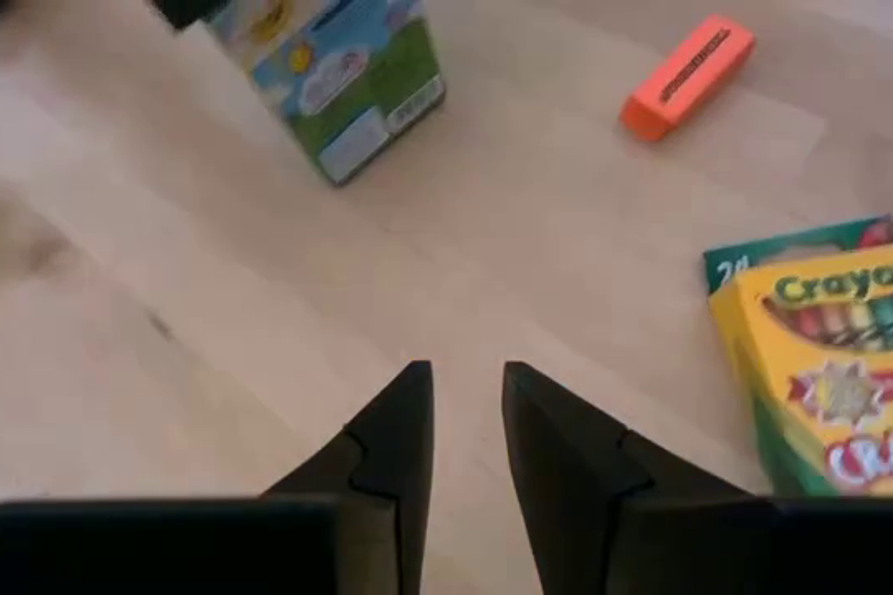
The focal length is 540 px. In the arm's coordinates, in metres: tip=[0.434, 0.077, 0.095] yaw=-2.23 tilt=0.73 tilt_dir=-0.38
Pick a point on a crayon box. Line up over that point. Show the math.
Crayon box: at (835, 324)
Spot straight below the gripper: (516, 430)
Offset right in the picture ≈ 0.106 m
Offset up in the picture ≈ 0.029 m
Picture right, in the arm's axes = (cos(yaw), sin(yaw)) = (cos(-2.23), sin(-2.23)) = (-0.612, -0.790)
Picture up, in the arm's axes = (-sin(yaw), cos(yaw)) = (0.790, -0.612)
Move = offset right × picture right + offset up × picture up = 0.106 × (-0.612, -0.790) + 0.029 × (0.790, -0.612) = (-0.042, -0.101) m
New position = tip + move = (0.434, 0.077) + (-0.042, -0.101) = (0.392, -0.024) m
Distance to move = √((-0.042)² + (-0.101)²) = 0.109 m
Lined up before the move (within 0.02 m)? 0.109 ≥ 0.02, so no
